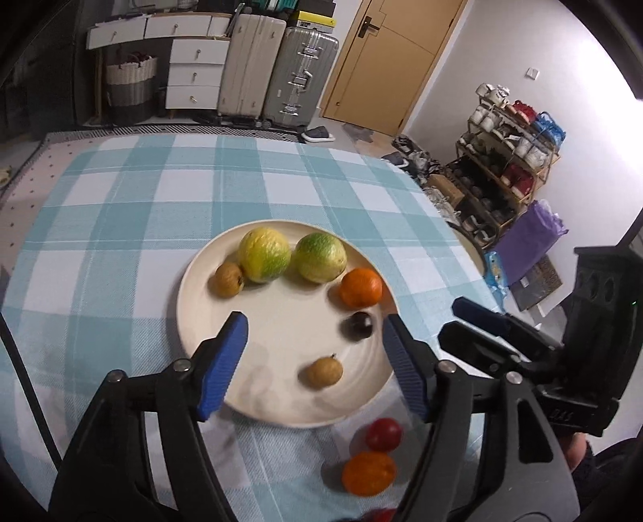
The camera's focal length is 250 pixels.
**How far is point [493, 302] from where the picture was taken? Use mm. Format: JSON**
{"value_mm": 338}

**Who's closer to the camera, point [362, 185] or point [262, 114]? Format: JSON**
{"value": "point [362, 185]"}

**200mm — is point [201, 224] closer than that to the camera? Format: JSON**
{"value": false}

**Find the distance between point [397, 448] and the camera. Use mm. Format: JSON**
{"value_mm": 158}

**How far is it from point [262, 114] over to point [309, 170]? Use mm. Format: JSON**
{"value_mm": 1300}

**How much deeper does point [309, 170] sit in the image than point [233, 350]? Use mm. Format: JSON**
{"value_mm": 303}

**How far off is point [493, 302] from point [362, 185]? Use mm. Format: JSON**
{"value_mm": 314}

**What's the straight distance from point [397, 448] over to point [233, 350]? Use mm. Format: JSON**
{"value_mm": 183}

